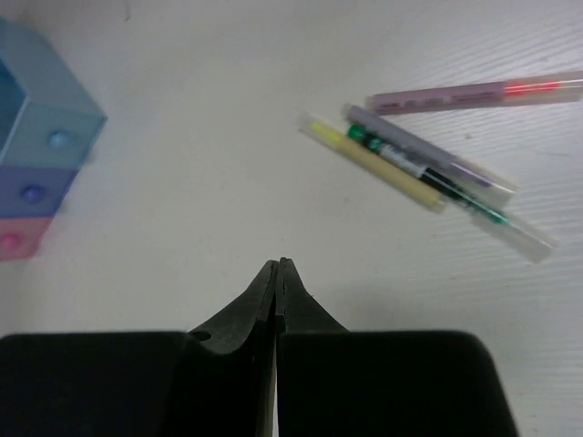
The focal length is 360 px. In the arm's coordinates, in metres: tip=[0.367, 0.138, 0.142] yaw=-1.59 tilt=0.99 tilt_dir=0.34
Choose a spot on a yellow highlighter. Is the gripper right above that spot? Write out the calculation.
Yellow highlighter: at (430, 198)
Spot straight below the gripper: (365, 251)
Gap right in the picture ~ 0.045 m
Gap up in the picture ~ 0.034 m
Picture right, in the arm's axes = (cos(yaw), sin(yaw)) = (cos(-1.59), sin(-1.59)) = (-0.019, -1.000)
Picture up, in the arm's axes = (-sin(yaw), cos(yaw)) = (1.000, -0.019)
Move = gap right * picture right + gap up * picture up = 0.045 * (-0.019, -1.000) + 0.034 * (1.000, -0.019) = (0.033, -0.046) m
Goal = tip + move = (0.367, 0.138) + (0.033, -0.046) = (0.400, 0.092) m
Length of the move = sqrt(0.033**2 + (-0.046)**2) = 0.057 m
Lined up (within 0.02 m)? 0.057 >= 0.02, so no
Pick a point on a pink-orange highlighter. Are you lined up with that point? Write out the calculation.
Pink-orange highlighter: at (561, 86)
Spot straight below the gripper: (365, 251)
Gap right in the picture ~ 0.114 m
Gap up in the picture ~ 0.092 m
Picture right, in the arm's axes = (cos(yaw), sin(yaw)) = (cos(-1.59), sin(-1.59)) = (-0.019, -1.000)
Picture up, in the arm's axes = (-sin(yaw), cos(yaw)) = (1.000, -0.019)
Move = gap right * picture right + gap up * picture up = 0.114 * (-0.019, -1.000) + 0.092 * (1.000, -0.019) = (0.090, -0.116) m
Goal = tip + move = (0.367, 0.138) + (0.090, -0.116) = (0.457, 0.022) m
Length of the move = sqrt(0.090**2 + (-0.116)**2) = 0.147 m
Lined up (within 0.02 m)? 0.147 >= 0.02, so no
